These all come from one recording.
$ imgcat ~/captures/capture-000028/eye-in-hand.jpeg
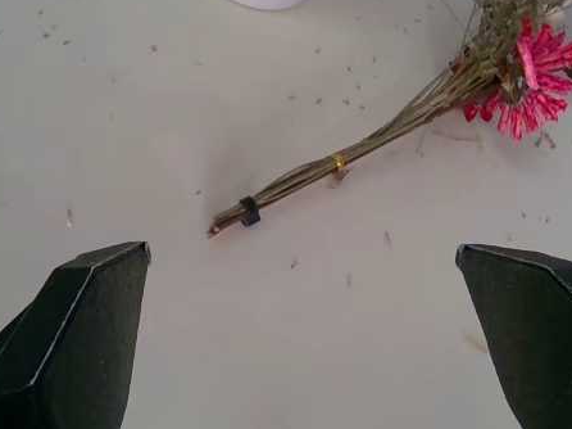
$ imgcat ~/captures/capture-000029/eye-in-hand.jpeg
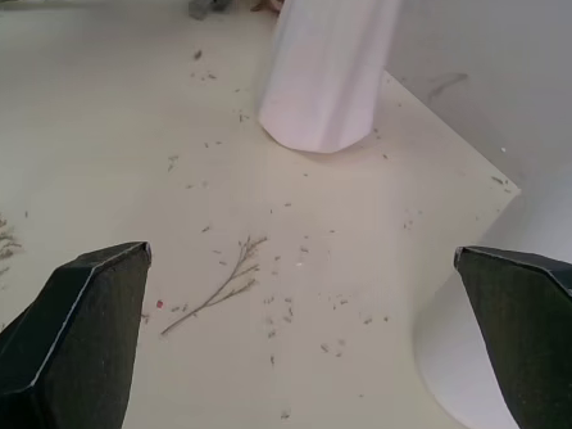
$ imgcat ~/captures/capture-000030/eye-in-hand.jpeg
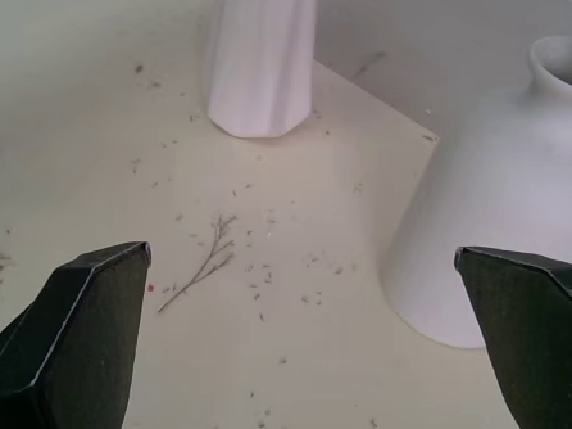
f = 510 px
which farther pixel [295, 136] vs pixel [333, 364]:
pixel [295, 136]
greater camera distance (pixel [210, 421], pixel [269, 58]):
pixel [269, 58]
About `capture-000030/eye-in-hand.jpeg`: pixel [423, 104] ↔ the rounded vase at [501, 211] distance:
8.7in
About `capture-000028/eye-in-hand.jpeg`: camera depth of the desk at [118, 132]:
8.7in
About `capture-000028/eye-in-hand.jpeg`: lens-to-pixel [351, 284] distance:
9.1in
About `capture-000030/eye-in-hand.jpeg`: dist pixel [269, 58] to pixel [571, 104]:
6.7in
